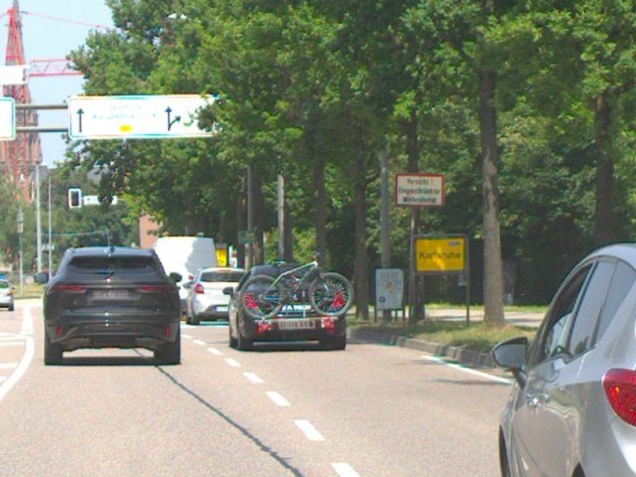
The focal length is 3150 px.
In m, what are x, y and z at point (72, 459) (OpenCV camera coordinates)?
(-1.80, 1.61, 23.02)

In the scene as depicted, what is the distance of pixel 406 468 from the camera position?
22129 millimetres

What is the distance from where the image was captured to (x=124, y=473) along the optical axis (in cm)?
2161

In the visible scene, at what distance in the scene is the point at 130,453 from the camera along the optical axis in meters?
23.7

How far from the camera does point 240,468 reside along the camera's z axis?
22105 mm

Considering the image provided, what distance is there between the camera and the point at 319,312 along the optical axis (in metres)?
49.5

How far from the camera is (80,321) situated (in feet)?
140

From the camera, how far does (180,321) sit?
42921mm

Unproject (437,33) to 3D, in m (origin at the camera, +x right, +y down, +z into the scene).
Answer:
(2.09, -3.57, 55.61)

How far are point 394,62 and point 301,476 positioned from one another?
41616 mm

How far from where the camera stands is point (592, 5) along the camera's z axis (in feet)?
137

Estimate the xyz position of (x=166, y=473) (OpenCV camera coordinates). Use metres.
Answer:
(-1.04, 1.61, 21.66)

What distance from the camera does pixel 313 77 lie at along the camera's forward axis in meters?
73.5
